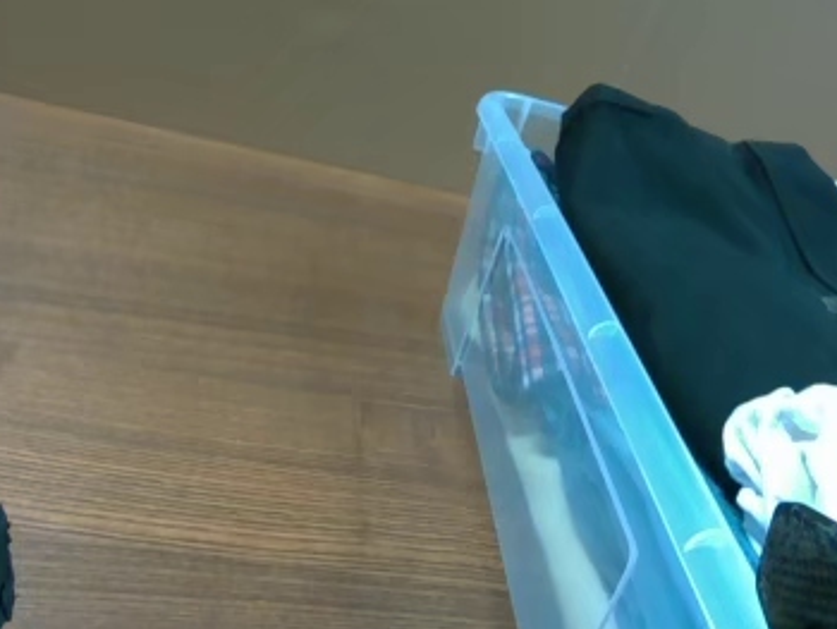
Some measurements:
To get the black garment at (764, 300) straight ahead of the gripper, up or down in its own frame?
Down

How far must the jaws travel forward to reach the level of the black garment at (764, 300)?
22.1 cm

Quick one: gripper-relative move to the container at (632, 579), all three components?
Right: 6.5 cm, down: 9.5 cm, forward: 7.9 cm

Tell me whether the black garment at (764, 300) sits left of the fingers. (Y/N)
N

